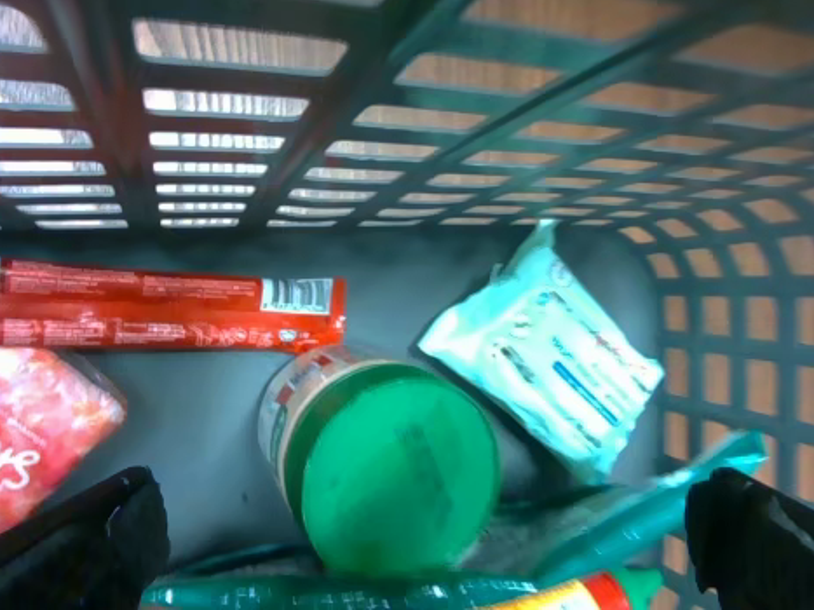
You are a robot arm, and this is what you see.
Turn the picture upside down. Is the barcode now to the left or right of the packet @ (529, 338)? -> right
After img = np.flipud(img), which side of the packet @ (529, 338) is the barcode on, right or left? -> left
